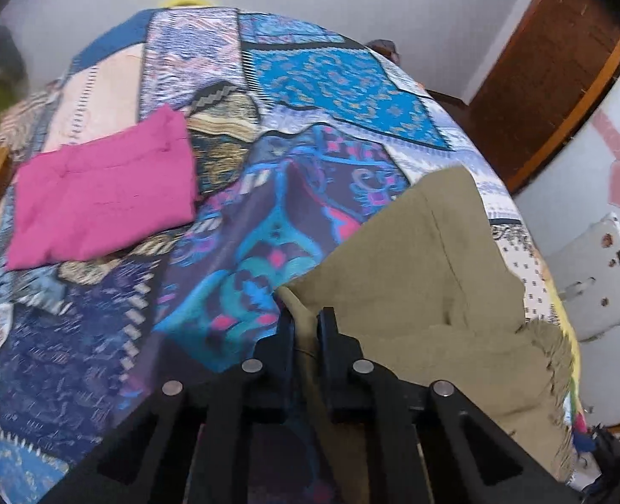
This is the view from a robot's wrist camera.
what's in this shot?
A black gripper is at an olive-brown cloth on a colorful patchwork cover, with a folded pink cloth off to the left.
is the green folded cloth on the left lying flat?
The folded cloth on the left is pink, not green, and it's lying flat.
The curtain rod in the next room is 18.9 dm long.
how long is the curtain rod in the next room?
18.9 dm
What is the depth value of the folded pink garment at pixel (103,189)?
19 centimetres
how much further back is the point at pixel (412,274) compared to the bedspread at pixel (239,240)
2 centimetres
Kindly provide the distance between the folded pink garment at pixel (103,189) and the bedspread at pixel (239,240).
20 centimetres
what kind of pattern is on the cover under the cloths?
multicolored patchwork with ornate prints
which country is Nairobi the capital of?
Kenya
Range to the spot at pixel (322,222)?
15 centimetres
